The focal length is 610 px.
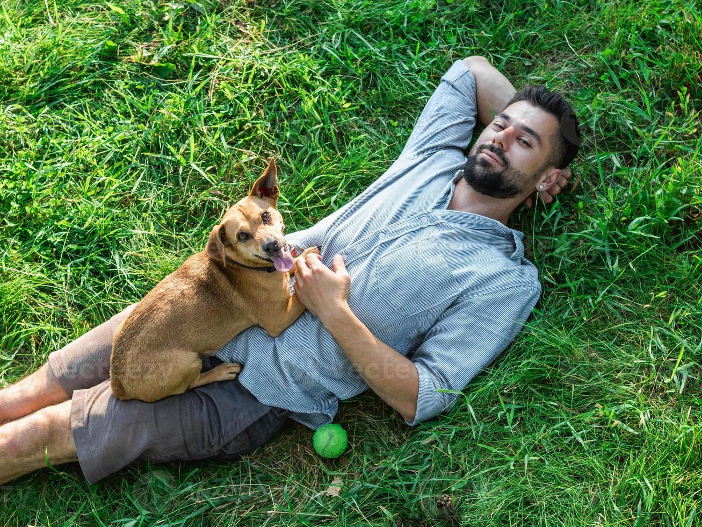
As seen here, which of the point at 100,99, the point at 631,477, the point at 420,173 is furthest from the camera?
the point at 100,99

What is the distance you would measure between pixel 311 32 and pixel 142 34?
1471mm

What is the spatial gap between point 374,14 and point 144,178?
2.31m

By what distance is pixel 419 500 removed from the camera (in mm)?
3526

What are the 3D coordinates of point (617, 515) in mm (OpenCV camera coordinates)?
(1395, 1316, 3230)

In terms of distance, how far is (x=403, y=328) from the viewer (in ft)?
12.0

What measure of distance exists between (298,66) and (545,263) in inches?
98.6

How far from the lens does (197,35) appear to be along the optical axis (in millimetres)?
5149

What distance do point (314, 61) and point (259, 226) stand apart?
2.11m

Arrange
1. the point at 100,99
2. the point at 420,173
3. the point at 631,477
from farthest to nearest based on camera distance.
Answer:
the point at 100,99 → the point at 420,173 → the point at 631,477

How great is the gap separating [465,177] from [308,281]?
1248mm

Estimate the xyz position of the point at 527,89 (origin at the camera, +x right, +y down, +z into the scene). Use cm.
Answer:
(118, -116, 412)

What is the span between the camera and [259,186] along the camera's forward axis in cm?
359

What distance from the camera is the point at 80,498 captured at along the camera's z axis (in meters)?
3.83

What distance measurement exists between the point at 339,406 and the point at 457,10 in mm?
3292

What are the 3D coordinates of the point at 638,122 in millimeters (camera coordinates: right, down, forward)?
(2031, -992, 4363)

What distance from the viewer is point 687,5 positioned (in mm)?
4432

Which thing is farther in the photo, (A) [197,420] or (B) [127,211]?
(B) [127,211]

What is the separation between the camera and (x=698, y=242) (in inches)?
156

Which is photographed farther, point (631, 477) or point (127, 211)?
point (127, 211)

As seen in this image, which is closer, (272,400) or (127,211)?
(272,400)

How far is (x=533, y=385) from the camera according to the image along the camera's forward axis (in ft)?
12.3

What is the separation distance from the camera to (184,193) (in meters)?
4.74
